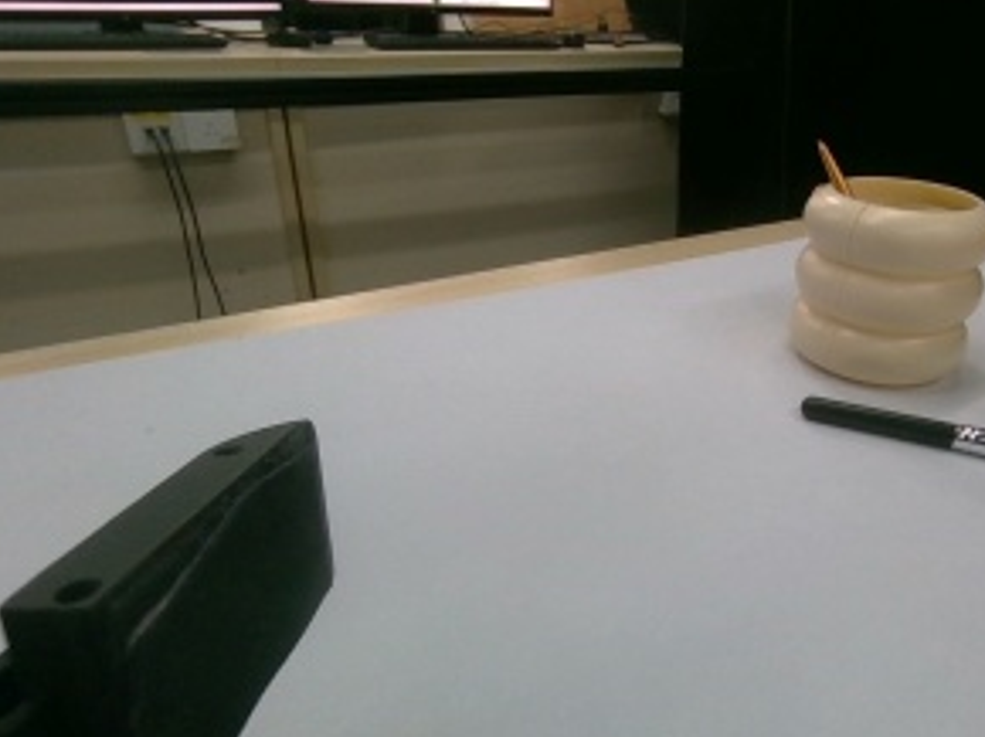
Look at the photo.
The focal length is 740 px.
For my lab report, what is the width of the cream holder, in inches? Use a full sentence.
To grasp the cream holder, the gripper must open about 3.9 inches.
